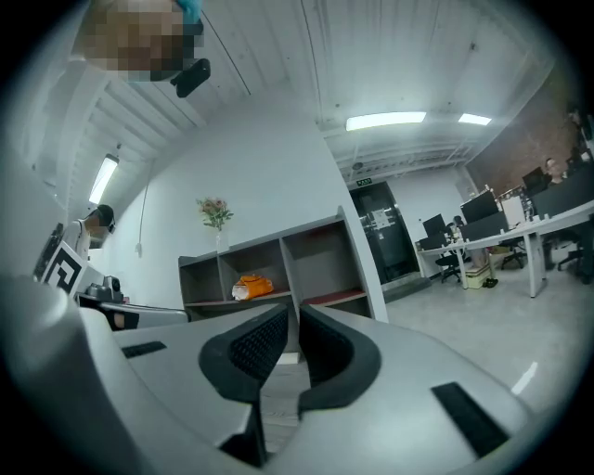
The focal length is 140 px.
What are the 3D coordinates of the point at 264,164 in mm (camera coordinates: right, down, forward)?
(-205, -442, 810)

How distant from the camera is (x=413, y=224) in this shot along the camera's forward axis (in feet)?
9.135

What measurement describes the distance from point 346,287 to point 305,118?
1111 millimetres

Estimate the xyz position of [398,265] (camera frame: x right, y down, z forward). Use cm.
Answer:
(247.6, 74.2, 295.1)

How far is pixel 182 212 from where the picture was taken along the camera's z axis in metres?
0.915

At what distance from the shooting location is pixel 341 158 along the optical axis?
2432 mm

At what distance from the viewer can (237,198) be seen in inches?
31.60

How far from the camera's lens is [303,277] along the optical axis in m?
0.624

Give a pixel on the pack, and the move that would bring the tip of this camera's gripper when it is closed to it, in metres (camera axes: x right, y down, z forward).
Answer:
[251,288], offset (-0.173, 0.158, 0.421)

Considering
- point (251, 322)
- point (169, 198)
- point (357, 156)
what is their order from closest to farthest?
point (251, 322) → point (169, 198) → point (357, 156)

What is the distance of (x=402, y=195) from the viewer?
9.784 feet

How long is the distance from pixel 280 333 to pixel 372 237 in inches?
145.96

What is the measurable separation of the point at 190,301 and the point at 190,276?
5.82 inches

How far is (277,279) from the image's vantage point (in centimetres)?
65.2

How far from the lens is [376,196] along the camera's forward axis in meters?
3.400

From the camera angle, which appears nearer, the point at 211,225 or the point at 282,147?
the point at 211,225

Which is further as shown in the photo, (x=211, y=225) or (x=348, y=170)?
(x=348, y=170)

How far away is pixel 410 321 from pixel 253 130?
312.7cm
